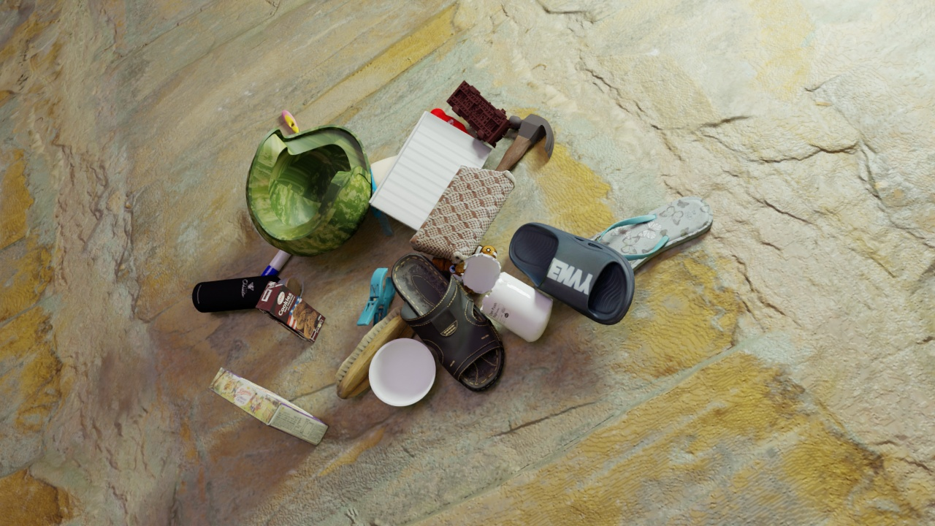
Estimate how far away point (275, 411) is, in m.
1.076
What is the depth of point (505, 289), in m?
1.014
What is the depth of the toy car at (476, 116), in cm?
127.8
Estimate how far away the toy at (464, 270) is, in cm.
114.3
